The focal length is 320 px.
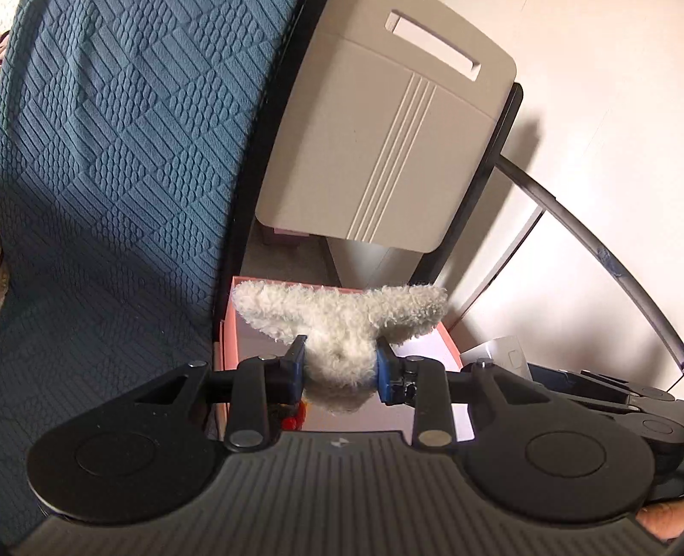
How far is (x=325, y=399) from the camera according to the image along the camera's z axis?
0.13m

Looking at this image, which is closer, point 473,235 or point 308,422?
point 308,422

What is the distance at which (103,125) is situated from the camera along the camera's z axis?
0.25 metres

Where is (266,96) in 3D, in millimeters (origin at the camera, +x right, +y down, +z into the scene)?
(-75, -173, 281)

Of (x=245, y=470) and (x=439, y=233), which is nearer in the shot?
(x=245, y=470)

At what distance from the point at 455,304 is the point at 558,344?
9.33 inches

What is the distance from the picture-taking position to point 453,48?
31.6cm

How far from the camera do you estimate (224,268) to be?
37.9 centimetres

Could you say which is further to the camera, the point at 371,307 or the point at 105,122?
the point at 105,122

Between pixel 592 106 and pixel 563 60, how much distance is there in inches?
5.05

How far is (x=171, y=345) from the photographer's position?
0.38 m

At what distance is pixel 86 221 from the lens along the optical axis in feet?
0.98

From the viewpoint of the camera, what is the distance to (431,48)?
31.1 cm

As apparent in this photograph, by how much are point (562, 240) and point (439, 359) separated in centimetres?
27.5

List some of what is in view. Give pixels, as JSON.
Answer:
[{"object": "pink-rimmed box", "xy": [227, 342]}]

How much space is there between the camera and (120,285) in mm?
366

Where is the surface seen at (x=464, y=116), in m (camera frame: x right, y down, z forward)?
(0.166, -0.206, 0.374)

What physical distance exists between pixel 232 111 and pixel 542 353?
0.55 metres
